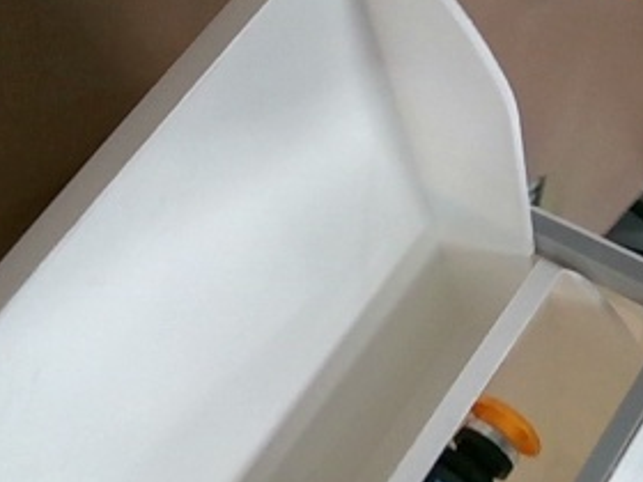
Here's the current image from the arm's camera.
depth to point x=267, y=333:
37 centimeters
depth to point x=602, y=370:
40 centimeters
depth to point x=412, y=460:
38 centimeters
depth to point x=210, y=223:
30 centimeters
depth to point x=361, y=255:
41 centimeters
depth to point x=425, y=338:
43 centimeters
